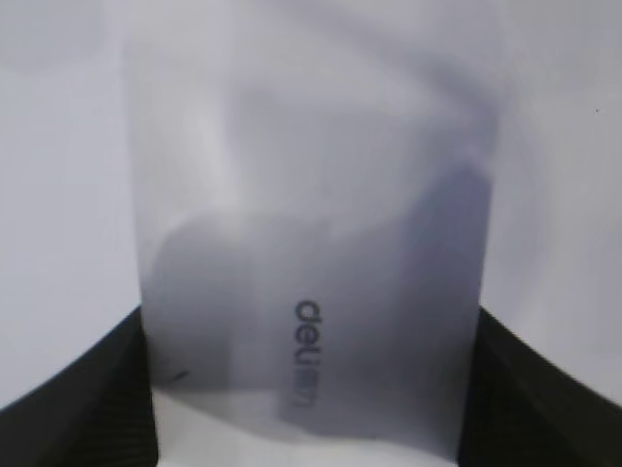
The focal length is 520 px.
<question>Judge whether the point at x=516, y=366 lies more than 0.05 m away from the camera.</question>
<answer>yes</answer>
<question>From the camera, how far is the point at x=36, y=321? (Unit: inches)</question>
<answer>Roughly 10.6 in from the viewpoint.</answer>
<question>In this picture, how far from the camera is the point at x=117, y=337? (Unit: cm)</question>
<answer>Maybe 9.6 cm.</answer>
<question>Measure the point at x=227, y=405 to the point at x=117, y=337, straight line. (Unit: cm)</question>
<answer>I'd say 2.4 cm.</answer>
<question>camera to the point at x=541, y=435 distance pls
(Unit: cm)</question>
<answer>7.2 cm or so.</answer>
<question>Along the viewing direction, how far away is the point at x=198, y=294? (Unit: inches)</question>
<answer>3.7 in.</answer>
